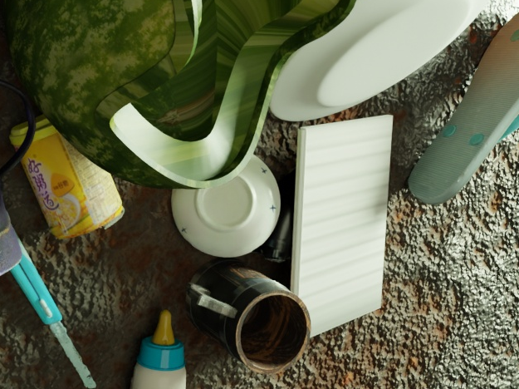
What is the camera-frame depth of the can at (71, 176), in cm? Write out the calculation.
Edge pixels: (42, 117), (92, 231)
True span across the view ~ 10.7 cm
Apparent span = sqrt((92 - 42)**2 + (231 - 117)**2) = 124 px
Focal length ~ 760 px
Distance = focal length * true span / apparent span = 760 * 10.7 / 124 = 65.6 cm
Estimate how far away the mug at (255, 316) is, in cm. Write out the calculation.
Edge pixels: (197, 271), (301, 355)
True span across the view ~ 12.2 cm
Apparent span = sqrt((301 - 197)**2 + (355 - 271)**2) = 134 px
Distance = focal length * true span / apparent span = 760 * 12.2 / 134 = 69.2 cm
